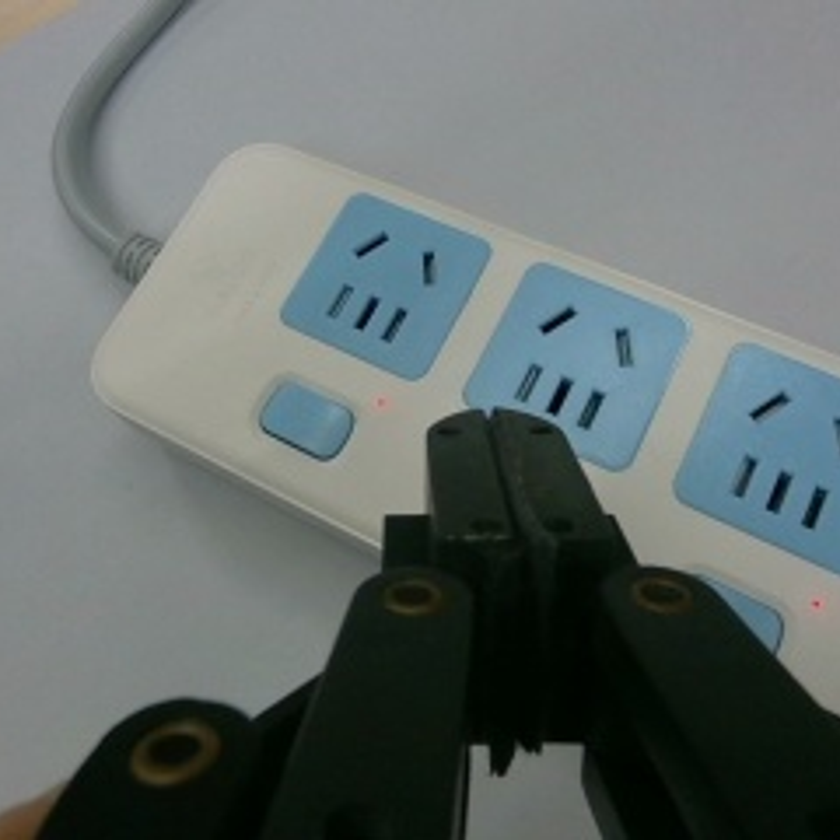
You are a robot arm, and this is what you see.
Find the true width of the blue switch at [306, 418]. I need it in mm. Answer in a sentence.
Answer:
A gripper closing on the blue switch at [306, 418] needs an opening of about 12 mm.
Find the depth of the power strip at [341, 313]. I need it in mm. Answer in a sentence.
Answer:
Measured from the camera, the power strip at [341, 313] is 153 mm away.
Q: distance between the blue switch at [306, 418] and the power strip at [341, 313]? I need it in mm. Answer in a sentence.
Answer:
A string stretched from the blue switch at [306, 418] to the power strip at [341, 313] would measure 23 mm.
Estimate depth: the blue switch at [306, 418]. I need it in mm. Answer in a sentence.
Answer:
The distance from the camera to the blue switch at [306, 418] comes out to 147 mm.
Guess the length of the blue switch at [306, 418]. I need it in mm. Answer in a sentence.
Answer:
Physically, the blue switch at [306, 418] is about 18 mm in length.
